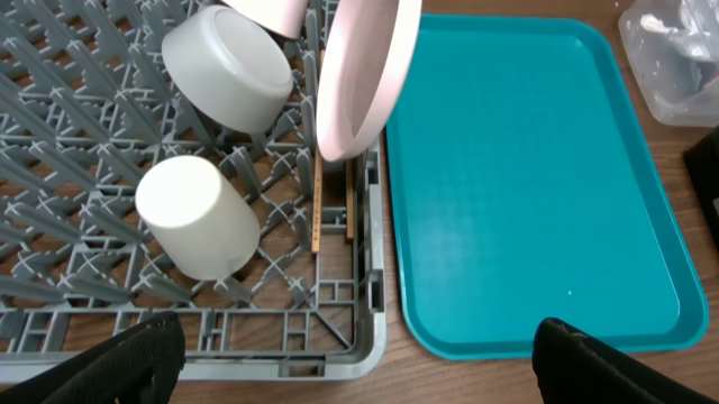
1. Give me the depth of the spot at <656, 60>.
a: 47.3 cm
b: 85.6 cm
a
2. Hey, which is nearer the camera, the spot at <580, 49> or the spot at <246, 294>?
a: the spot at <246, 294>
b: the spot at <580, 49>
a
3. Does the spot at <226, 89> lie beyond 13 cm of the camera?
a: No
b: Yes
b
